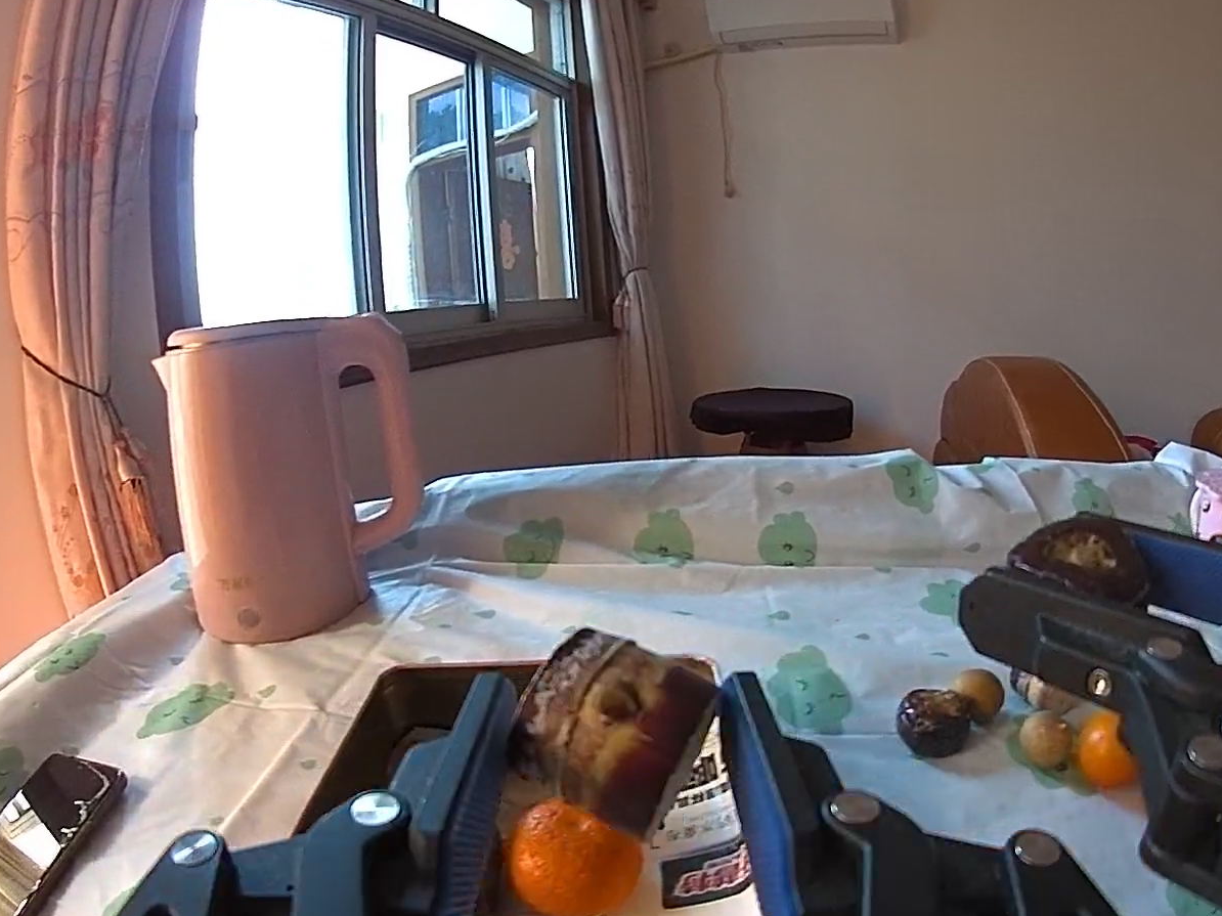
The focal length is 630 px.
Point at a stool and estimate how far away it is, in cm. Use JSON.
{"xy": [773, 421], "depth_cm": 204.3}
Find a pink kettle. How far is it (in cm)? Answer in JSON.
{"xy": [281, 477], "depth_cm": 36.5}
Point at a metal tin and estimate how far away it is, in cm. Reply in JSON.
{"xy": [430, 687], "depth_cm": 26.8}
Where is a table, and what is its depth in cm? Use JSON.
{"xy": [635, 549], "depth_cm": 46.1}
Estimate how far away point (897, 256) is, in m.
2.130
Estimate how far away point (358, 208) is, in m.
1.288
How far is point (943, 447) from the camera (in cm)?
200.7
